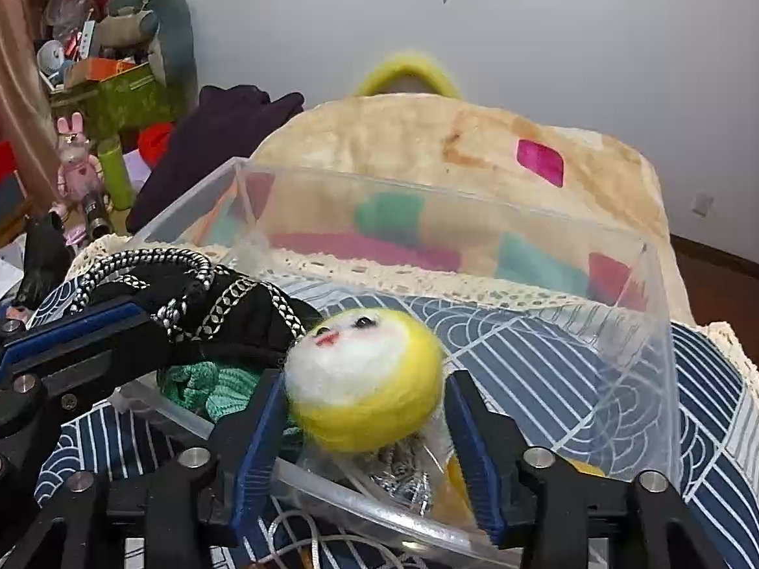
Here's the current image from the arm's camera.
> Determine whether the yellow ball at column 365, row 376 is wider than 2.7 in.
no
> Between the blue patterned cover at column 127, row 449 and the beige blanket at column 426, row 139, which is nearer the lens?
It looks like the blue patterned cover is nearer.
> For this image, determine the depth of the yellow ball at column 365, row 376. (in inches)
4.1 in, roughly.
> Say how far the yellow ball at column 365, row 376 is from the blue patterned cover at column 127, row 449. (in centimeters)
Looks like 16.5 cm.
